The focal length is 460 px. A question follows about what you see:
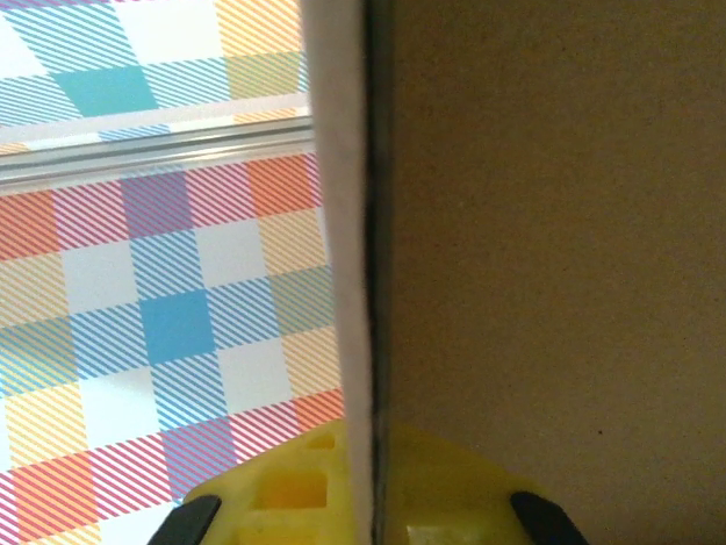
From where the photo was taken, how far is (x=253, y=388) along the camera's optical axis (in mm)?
616

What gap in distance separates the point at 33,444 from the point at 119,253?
25.8 cm

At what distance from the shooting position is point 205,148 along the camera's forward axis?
64.2cm

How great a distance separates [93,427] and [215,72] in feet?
1.52

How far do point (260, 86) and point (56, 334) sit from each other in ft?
1.35

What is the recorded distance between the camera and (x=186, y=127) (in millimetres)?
618

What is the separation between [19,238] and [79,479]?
1.052 feet

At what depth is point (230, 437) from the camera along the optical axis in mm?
599

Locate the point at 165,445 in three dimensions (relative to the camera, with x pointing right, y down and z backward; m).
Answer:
(-0.255, 0.224, -0.583)

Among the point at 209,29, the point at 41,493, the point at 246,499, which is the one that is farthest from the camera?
the point at 41,493

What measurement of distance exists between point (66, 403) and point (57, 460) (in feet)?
0.23

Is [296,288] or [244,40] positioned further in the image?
[296,288]

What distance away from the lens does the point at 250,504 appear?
0.06 meters

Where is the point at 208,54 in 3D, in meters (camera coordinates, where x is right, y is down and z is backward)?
(-0.167, -0.236, -0.487)

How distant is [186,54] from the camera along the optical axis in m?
0.48

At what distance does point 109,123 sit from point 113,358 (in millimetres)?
301

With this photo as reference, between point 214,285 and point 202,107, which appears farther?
point 214,285

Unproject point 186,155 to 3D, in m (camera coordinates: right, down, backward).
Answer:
(-0.249, -0.166, -0.638)

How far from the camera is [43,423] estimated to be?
561 mm

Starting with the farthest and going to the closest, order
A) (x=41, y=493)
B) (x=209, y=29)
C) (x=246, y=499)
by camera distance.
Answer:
(x=41, y=493)
(x=209, y=29)
(x=246, y=499)

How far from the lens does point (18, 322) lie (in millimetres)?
576

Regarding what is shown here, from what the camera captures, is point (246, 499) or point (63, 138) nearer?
point (246, 499)

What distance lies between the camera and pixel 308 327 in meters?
0.64
